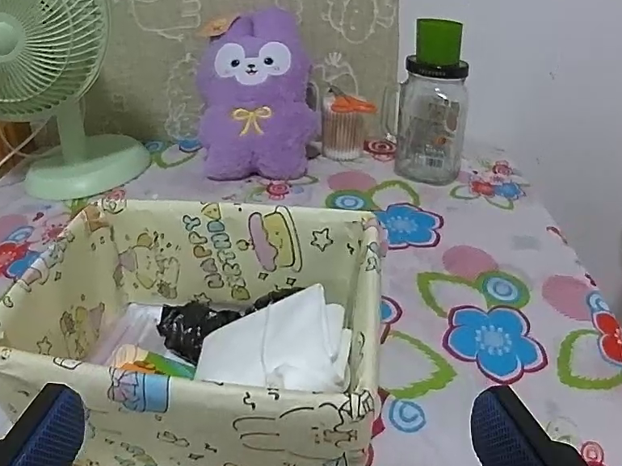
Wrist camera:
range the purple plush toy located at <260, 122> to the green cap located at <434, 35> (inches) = 8.5
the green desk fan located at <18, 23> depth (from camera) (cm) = 40.1
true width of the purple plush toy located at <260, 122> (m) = 0.121
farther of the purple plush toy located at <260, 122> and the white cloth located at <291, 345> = purple plush toy
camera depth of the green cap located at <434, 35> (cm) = 47.1
